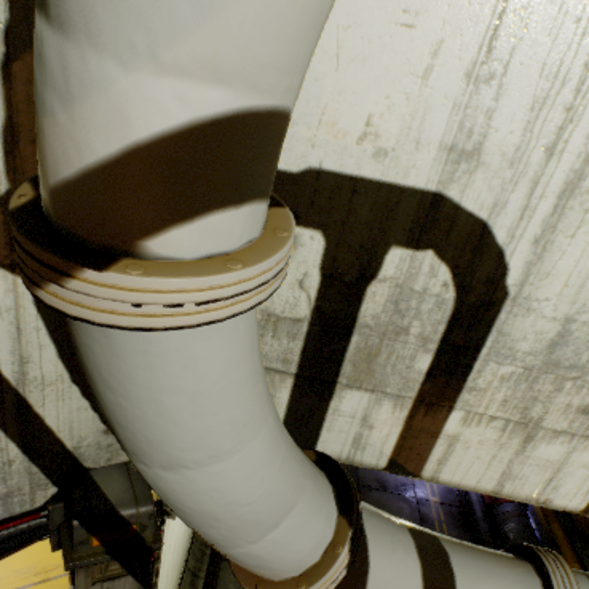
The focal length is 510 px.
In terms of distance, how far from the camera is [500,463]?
2592 mm

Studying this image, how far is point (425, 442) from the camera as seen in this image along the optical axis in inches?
101

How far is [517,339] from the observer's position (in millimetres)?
2313

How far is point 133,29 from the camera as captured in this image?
803 millimetres

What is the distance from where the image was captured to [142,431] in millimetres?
1275

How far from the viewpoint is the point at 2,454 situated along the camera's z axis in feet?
7.76

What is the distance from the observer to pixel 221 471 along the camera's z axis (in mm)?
1414

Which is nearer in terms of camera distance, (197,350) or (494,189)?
(197,350)

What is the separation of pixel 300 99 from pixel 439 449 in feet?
5.74

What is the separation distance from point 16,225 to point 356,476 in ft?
42.7

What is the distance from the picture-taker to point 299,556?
1.78 m

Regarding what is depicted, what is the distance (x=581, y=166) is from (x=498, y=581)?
5.99 ft

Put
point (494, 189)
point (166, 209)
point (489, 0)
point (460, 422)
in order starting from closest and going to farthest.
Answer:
1. point (166, 209)
2. point (489, 0)
3. point (494, 189)
4. point (460, 422)

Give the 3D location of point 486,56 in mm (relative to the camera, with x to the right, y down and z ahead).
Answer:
(620, -767, 1904)

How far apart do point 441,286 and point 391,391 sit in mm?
560

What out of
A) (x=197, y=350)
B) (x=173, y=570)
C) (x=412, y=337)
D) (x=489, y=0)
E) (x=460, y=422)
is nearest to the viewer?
(x=197, y=350)

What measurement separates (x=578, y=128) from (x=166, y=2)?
1670 millimetres

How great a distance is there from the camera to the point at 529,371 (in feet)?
7.79

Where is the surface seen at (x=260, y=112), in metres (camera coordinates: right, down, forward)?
(-0.06, -0.31, 0.94)

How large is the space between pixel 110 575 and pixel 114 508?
530 mm

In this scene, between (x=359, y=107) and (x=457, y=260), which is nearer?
(x=359, y=107)

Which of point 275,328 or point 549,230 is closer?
point 549,230

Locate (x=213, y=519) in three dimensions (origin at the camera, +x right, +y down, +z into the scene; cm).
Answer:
(-26, 73, 154)
